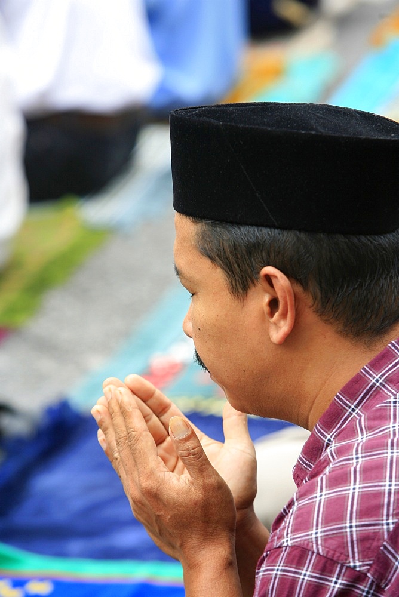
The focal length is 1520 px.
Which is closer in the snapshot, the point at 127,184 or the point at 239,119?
the point at 239,119

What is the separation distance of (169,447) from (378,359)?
99 cm

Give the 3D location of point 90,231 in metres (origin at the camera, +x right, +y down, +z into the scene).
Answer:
(-0.71, -0.43, 9.84)

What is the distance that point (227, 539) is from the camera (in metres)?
2.65

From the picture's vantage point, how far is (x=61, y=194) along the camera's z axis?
10.9m

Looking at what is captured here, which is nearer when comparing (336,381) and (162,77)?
(336,381)

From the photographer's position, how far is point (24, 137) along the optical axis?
1045 centimetres

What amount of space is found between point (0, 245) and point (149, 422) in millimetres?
5400

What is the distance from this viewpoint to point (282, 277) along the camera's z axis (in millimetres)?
2328

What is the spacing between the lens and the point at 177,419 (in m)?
2.62

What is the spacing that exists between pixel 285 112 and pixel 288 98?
9.63 metres

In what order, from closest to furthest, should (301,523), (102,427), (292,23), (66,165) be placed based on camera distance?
(301,523), (102,427), (66,165), (292,23)

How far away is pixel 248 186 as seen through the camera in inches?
94.4

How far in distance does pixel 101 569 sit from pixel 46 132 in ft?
20.2

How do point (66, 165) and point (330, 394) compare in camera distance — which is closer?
point (330, 394)

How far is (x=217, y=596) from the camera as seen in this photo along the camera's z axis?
252 cm

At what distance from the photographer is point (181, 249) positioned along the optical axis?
2.59 meters

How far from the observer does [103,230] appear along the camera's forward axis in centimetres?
989

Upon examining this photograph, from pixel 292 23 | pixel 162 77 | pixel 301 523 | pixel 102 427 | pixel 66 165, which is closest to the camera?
pixel 301 523

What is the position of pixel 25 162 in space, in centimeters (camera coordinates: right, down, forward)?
(-121, -95, 1056)

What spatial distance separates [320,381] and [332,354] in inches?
2.5

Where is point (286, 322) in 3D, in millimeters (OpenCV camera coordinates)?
(136, 37, 2381)

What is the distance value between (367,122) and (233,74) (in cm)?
1130
